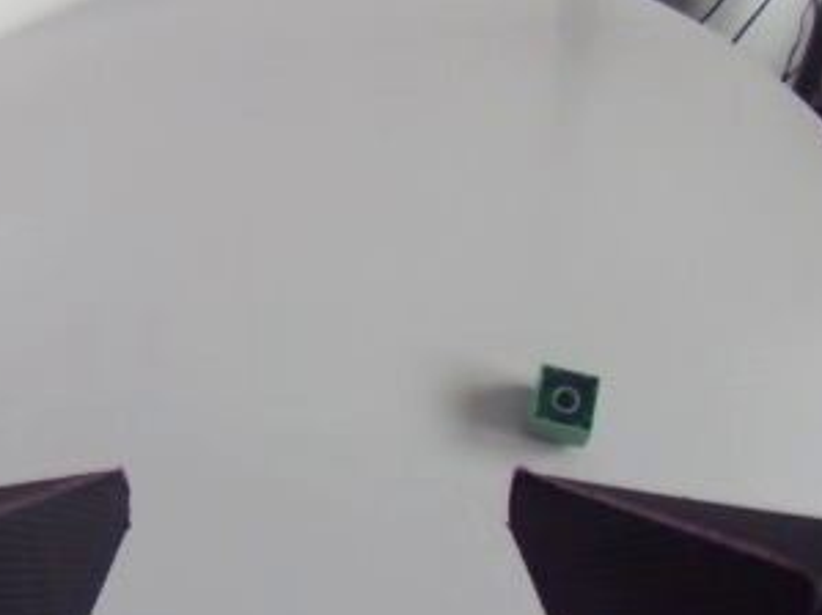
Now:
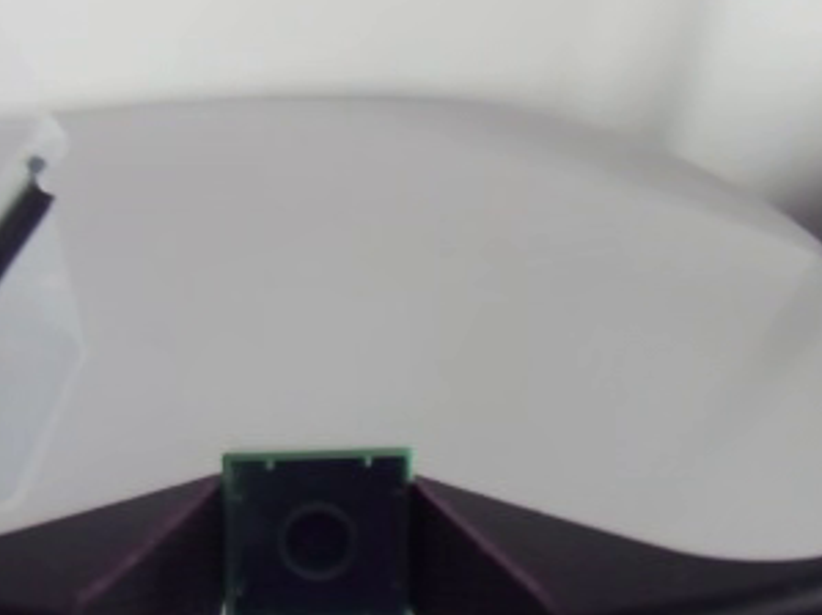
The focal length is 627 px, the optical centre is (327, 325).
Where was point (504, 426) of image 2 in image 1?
[205, 189]
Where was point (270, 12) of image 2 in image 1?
out of view
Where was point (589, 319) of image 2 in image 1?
[284, 85]
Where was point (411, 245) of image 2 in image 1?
[124, 91]
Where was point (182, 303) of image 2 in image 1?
out of view
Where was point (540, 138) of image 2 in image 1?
out of view
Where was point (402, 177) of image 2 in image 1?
[119, 45]
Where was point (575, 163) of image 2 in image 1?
out of view
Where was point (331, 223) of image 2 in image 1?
[60, 102]
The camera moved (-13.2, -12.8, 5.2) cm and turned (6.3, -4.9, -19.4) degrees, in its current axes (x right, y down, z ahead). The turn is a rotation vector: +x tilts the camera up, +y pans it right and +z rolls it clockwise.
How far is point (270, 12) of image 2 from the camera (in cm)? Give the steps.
Match in image 1: out of view, so can't triangulate
Estimated depth ≈ 57.1 cm
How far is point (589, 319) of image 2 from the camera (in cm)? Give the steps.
Match in image 1: (284, 85)
Lens distortion: too large to triangulate
Estimated depth ≈ 43.7 cm
